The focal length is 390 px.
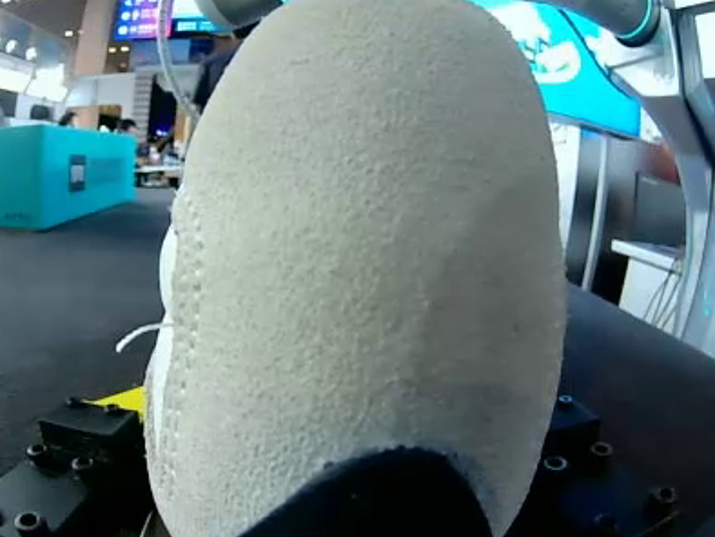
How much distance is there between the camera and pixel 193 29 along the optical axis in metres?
5.05

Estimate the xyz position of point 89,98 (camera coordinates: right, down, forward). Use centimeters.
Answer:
(-386.5, -241.1, 417.8)

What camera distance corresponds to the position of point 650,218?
154.1cm

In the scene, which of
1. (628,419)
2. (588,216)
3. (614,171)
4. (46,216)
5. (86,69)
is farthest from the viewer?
(86,69)

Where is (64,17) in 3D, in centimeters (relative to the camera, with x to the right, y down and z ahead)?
(-479.7, -409.0, 390.8)

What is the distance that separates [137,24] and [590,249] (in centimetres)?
685.1

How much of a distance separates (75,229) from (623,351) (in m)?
0.61

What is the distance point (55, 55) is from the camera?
159.55 inches

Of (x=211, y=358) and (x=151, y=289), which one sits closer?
(x=211, y=358)

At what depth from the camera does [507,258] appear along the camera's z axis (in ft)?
0.17

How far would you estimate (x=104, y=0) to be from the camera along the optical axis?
13.641ft

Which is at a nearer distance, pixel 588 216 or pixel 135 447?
pixel 135 447

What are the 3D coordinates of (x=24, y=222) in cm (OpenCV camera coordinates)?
(-43.2, -5.0, 35.9)

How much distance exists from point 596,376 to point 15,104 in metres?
6.64

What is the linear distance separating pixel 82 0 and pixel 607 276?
25.212 feet

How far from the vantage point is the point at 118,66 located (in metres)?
4.60

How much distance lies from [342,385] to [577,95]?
6.150ft

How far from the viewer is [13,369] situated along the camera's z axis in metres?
0.13

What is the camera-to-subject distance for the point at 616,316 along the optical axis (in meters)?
0.30

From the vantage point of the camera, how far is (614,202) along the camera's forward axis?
5.524ft

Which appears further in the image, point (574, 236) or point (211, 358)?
point (574, 236)

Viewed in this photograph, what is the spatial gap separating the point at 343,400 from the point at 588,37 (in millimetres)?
1957

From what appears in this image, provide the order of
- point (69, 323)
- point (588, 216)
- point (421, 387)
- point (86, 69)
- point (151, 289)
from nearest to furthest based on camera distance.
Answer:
point (421, 387)
point (69, 323)
point (151, 289)
point (588, 216)
point (86, 69)
